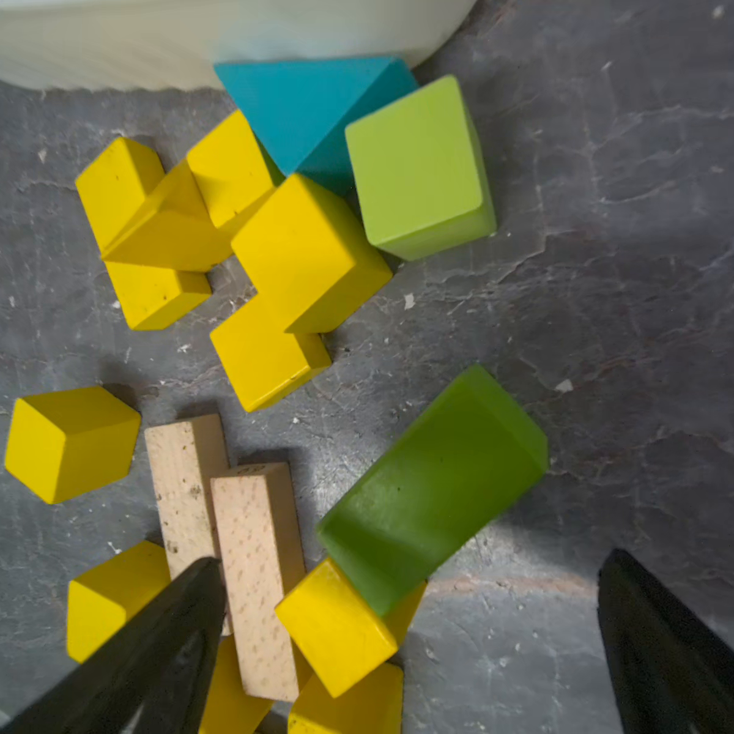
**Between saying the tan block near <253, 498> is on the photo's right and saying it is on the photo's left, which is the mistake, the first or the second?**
the first

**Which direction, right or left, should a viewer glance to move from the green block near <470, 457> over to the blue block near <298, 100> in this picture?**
left

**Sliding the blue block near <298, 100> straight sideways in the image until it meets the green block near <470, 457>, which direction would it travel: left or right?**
right

